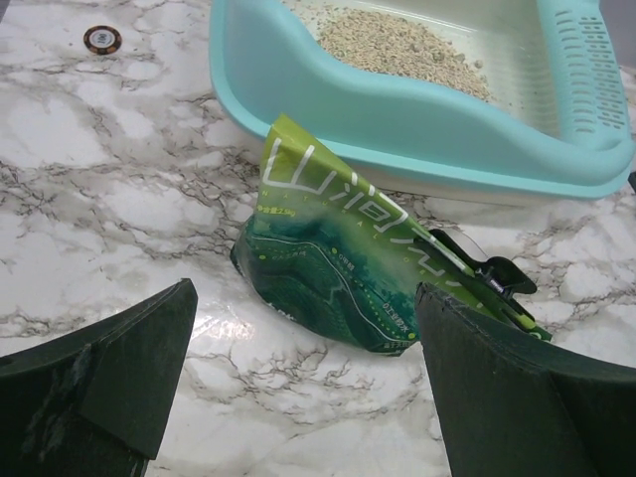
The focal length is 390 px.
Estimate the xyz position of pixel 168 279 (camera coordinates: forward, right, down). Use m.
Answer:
(0.382, -0.150, 0.036)

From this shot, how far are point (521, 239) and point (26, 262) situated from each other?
537 millimetres

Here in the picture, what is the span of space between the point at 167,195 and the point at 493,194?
13.78 inches

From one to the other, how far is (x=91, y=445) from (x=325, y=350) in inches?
12.54

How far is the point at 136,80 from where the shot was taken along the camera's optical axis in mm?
441

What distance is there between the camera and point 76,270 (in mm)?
367

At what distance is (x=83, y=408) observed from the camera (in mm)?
81

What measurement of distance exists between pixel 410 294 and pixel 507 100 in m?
0.40

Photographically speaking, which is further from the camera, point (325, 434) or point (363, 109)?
point (325, 434)

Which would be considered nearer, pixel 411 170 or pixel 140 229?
pixel 411 170

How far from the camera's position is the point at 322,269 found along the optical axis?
1.000 ft

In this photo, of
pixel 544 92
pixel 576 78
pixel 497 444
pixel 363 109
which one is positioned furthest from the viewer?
pixel 544 92

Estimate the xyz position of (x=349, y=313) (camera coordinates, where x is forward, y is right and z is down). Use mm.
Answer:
(303, 22, 55)

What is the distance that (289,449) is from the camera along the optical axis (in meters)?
0.36

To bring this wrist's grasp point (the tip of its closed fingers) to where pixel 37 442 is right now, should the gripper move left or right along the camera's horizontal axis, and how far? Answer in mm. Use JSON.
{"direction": "left", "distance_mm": 44}

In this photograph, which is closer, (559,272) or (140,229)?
(140,229)

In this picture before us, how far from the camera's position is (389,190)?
18.18 inches

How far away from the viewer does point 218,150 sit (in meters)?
0.43

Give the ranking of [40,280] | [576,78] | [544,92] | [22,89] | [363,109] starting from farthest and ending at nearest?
[544,92], [576,78], [22,89], [40,280], [363,109]

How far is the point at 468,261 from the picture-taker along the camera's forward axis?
0.24 meters

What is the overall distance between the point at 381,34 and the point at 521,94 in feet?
0.71

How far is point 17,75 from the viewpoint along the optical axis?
1.360ft

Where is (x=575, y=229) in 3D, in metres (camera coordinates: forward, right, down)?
(0.500, 0.331, -0.018)

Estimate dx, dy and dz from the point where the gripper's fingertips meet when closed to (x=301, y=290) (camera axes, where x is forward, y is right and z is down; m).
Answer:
(0.181, -0.010, 0.021)

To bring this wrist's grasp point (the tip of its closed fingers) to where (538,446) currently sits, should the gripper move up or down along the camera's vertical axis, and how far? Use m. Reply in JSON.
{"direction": "down", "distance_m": 0.017}

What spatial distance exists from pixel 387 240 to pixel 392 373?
18.9 centimetres

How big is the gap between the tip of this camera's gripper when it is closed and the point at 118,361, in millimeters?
71
